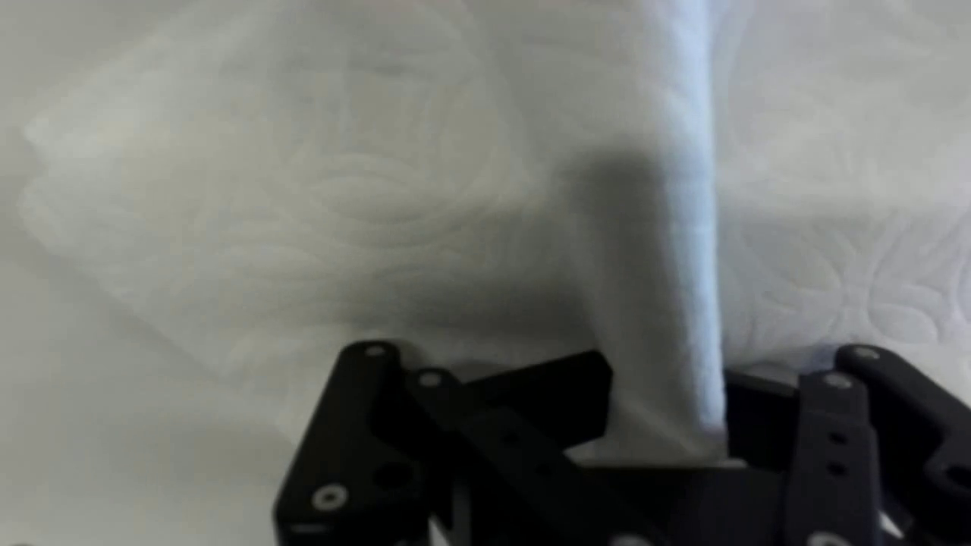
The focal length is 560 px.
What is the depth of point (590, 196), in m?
0.12
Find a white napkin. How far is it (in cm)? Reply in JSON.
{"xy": [349, 171], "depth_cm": 12.6}
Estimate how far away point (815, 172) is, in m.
0.12
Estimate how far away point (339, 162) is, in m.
0.13
